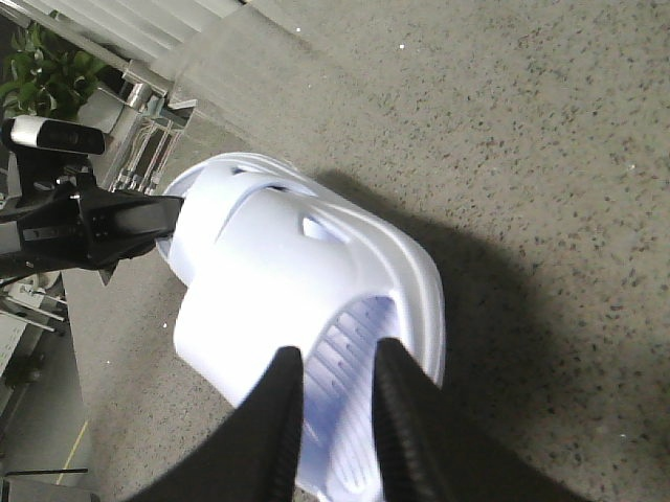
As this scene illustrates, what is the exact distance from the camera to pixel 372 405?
109 millimetres

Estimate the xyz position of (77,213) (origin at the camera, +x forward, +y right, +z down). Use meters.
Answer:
(0.366, -0.185, -0.019)

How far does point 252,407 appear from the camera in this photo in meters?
0.086

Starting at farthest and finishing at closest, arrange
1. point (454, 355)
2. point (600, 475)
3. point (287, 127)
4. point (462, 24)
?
point (287, 127) > point (462, 24) > point (454, 355) > point (600, 475)

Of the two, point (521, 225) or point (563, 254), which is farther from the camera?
point (521, 225)

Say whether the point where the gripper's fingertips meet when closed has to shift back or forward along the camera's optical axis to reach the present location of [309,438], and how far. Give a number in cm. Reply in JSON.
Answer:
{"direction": "forward", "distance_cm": 7.1}

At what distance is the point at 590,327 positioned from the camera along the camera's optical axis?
0.188m

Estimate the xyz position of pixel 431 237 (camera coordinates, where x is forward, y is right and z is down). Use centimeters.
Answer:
(27.4, 5.0, -0.1)

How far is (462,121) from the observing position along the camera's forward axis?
0.294 metres

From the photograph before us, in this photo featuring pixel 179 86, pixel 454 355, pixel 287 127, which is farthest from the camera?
pixel 179 86

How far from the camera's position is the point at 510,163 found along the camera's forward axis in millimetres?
252

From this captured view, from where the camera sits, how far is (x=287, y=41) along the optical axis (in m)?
0.612

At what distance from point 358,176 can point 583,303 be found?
194 millimetres

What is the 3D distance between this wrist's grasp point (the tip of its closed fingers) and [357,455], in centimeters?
7.7

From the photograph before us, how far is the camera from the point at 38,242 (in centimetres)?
35.2

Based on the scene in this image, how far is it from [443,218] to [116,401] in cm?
44.9

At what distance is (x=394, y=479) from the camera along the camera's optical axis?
0.090 metres

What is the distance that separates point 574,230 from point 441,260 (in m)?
0.069

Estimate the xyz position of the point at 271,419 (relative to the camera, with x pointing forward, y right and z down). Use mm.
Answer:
(85, -11, 30)

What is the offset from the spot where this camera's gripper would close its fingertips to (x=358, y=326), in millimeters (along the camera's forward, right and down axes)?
(73, 7, 0)

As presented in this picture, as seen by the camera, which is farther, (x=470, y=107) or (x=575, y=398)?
(x=470, y=107)

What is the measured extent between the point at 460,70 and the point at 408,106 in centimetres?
4.2

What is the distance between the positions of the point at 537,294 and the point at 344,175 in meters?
0.194

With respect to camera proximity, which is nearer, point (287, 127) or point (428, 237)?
point (428, 237)

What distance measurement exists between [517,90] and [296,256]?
0.153 meters

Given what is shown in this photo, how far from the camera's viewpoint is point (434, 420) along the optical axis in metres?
0.080

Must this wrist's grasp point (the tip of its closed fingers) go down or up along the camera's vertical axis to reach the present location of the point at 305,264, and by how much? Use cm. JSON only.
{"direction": "up", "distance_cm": 2.2}
